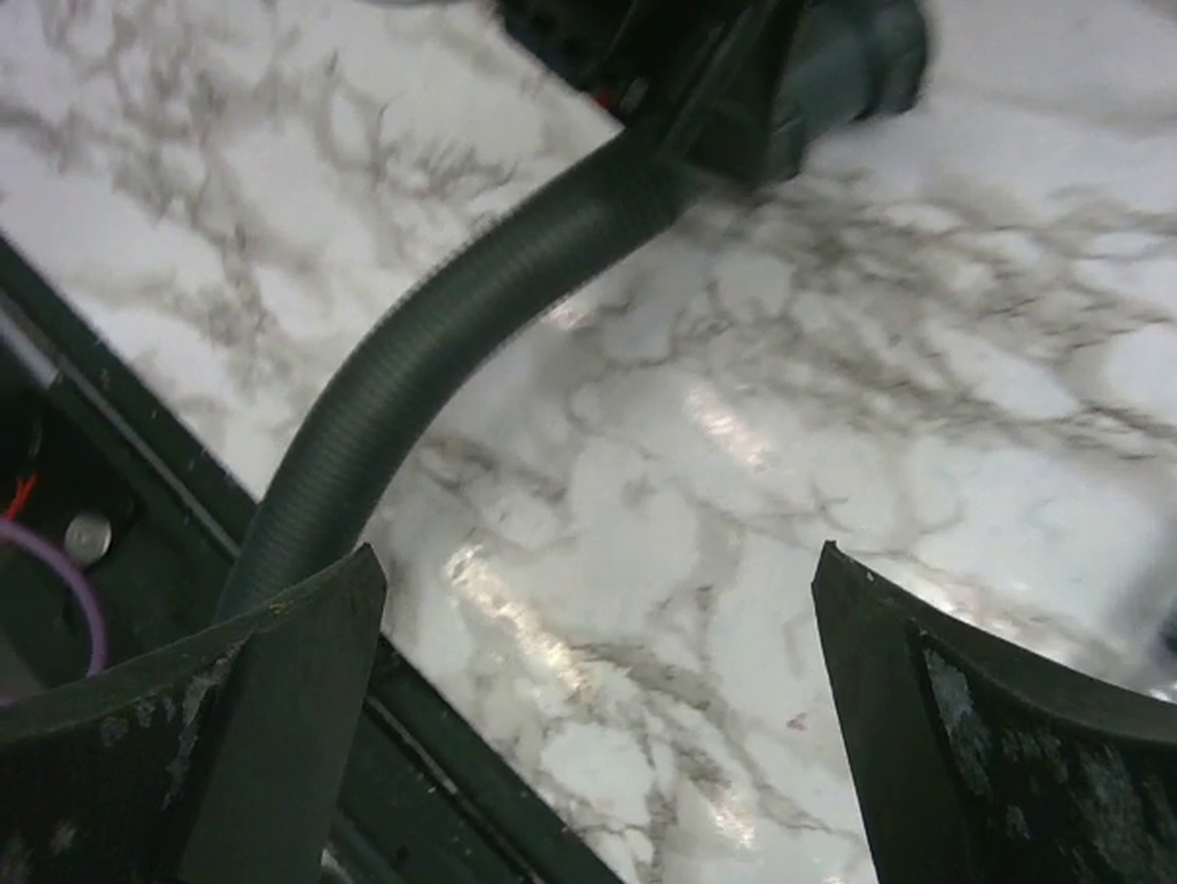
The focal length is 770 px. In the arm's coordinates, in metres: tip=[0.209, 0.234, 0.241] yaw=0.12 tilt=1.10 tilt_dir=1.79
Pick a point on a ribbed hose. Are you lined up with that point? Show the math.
Ribbed hose: at (615, 199)
Where the gripper would land if lowered vertically: (707, 611)
Error right in the image ≈ -0.024 m
Error up in the image ≈ 0.168 m
Image right, in the arm's axes = (cos(yaw), sin(yaw)) = (cos(0.12), sin(0.12)) = (0.993, 0.120)
Image up, in the arm's axes = (-sin(yaw), cos(yaw)) = (-0.120, 0.993)
Move = error right × image right + error up × image up = -0.024 × (0.993, 0.120) + 0.168 × (-0.120, 0.993) = (-0.044, 0.164) m
Goal = tip + move = (0.209, 0.234) + (-0.044, 0.164) = (0.165, 0.398) m
Distance to move = √((-0.044)² + 0.164²) = 0.170 m
Lined up (within 0.02 m)? 0.170 ≥ 0.02, so no
